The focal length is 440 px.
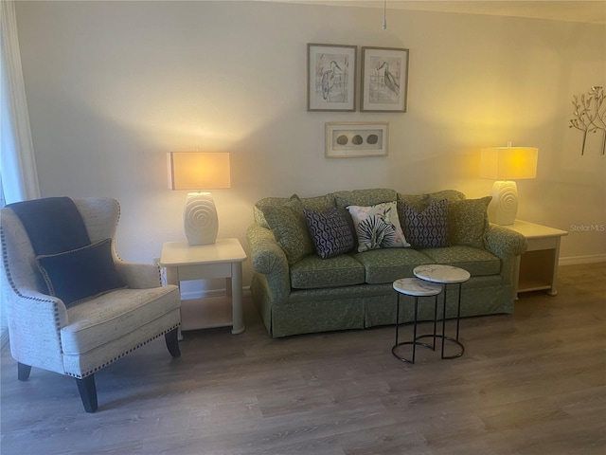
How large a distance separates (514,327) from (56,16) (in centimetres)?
402

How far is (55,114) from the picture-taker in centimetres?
327

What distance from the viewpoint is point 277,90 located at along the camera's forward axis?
3.64m

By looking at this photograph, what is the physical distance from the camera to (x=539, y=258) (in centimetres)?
395

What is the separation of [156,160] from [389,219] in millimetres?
1916

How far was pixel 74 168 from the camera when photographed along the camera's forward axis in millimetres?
3371

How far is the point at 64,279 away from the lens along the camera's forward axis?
244cm

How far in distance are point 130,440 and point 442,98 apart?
3619 mm

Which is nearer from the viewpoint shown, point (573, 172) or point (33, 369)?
point (33, 369)

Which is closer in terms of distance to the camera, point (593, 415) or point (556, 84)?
point (593, 415)

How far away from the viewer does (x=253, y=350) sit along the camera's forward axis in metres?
2.87

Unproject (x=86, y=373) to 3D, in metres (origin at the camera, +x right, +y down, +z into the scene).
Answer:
(-1.08, 0.73, 2.19)

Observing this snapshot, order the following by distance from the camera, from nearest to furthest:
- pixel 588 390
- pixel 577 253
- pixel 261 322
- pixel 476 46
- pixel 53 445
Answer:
1. pixel 53 445
2. pixel 588 390
3. pixel 261 322
4. pixel 476 46
5. pixel 577 253

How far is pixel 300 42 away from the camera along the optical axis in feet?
11.8

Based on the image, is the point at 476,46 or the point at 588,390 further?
the point at 476,46

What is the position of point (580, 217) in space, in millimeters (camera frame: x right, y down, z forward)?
(2971, -106, 4668)

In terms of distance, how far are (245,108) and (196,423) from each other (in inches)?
95.5

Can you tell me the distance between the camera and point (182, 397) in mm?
2348

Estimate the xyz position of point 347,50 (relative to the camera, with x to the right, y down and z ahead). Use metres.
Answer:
(0.37, -1.50, 3.71)

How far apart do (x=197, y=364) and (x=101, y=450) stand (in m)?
0.79

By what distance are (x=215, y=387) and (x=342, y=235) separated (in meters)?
1.39

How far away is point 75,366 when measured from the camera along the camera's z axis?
2.17 metres

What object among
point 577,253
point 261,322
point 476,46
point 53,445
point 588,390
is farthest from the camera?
point 577,253
